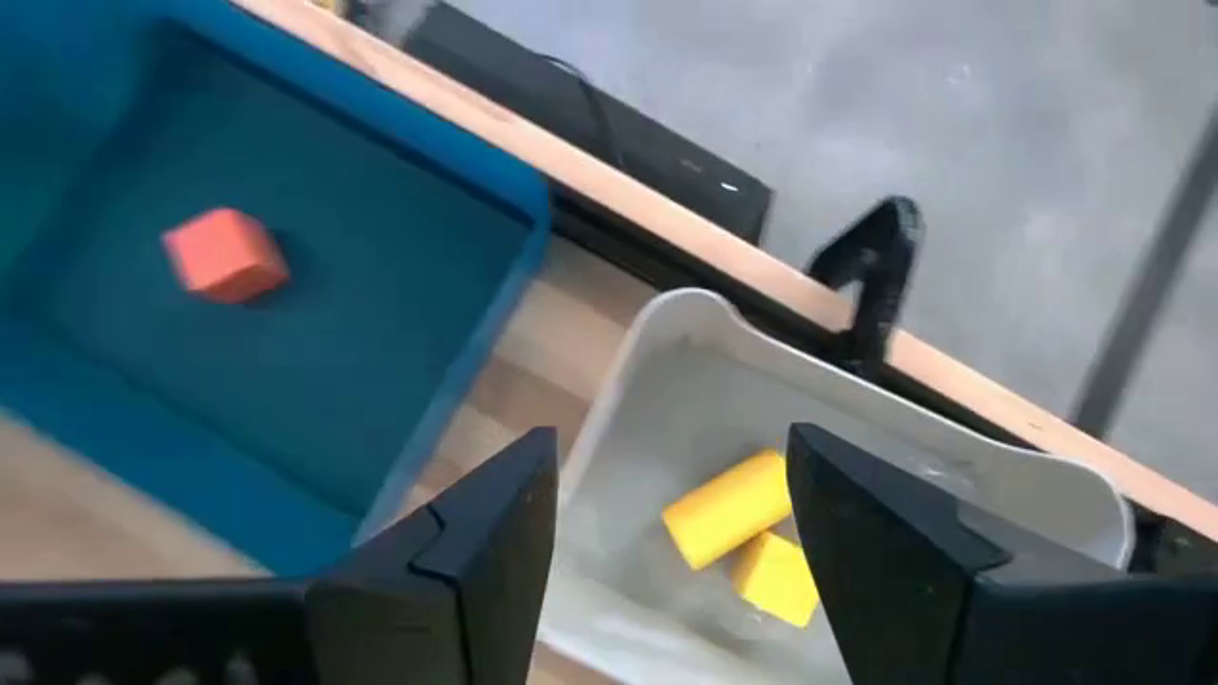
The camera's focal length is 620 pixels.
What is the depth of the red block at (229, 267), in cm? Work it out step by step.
Real size ≈ 4.3 cm
Opposite edges: (204, 213), (245, 299)
Size in the image = √((245 − 204)² + (299 − 213)²) = 95 px
Depth = focal length × real size ÷ size in the image = 620 × 4.3 ÷ 95 = 28.1 cm
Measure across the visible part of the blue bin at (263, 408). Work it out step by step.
Real size ≈ 19.3 cm
Opposite edges: (89, 456), (317, 52)
Size in the image = √((317 − 89)² + (456 − 52)²) = 464 px
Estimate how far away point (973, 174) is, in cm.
121.8
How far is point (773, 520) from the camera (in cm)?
27.5
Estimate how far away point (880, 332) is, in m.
0.271
